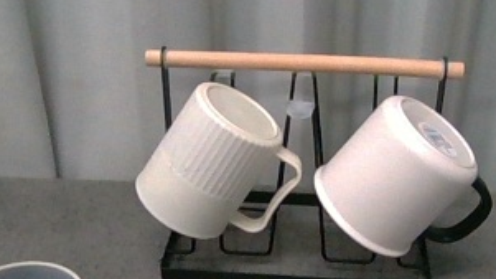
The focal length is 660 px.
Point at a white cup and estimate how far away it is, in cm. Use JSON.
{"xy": [215, 152], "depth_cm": 47.5}
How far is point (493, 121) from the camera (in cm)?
68.1
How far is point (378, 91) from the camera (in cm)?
57.3
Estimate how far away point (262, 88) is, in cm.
56.9
